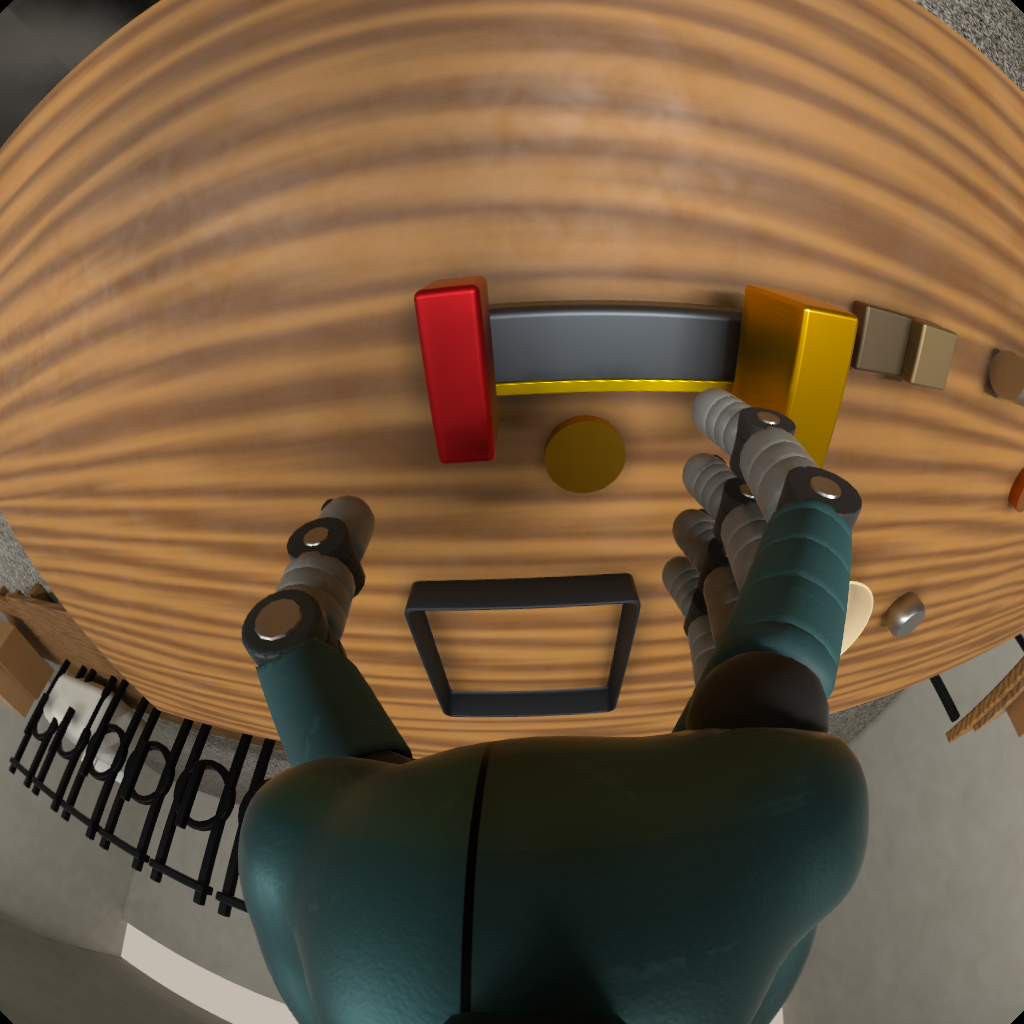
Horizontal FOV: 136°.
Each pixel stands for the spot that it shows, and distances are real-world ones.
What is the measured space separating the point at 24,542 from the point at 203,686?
41.4 cm

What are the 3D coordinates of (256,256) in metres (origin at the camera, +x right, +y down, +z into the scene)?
(-0.164, -0.164, 0.208)

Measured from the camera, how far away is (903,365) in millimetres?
215

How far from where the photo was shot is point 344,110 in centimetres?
15.8

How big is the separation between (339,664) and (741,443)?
111 mm

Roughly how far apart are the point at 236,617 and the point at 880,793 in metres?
5.01

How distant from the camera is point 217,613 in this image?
1.382ft

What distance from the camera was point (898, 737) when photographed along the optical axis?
2.37 meters

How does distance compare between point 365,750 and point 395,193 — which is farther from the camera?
point 395,193

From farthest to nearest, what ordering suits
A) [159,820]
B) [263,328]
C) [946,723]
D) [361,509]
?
[159,820], [946,723], [263,328], [361,509]

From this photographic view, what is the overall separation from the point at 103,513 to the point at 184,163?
0.38 m

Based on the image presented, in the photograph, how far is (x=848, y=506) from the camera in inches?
2.54

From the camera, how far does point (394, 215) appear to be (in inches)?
7.94

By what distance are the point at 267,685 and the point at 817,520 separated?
4.55 inches

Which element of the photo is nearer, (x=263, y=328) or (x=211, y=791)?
(x=263, y=328)

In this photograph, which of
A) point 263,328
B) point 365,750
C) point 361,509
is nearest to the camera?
point 365,750

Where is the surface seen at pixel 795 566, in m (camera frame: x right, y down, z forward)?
(0.042, 0.008, 0.054)

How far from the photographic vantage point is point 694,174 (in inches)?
7.10

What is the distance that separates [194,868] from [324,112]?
8.79m

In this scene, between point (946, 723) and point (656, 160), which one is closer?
point (656, 160)

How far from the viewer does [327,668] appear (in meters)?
0.08

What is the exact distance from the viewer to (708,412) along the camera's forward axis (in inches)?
4.44

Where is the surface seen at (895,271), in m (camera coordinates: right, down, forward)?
(0.283, -0.177, 0.191)
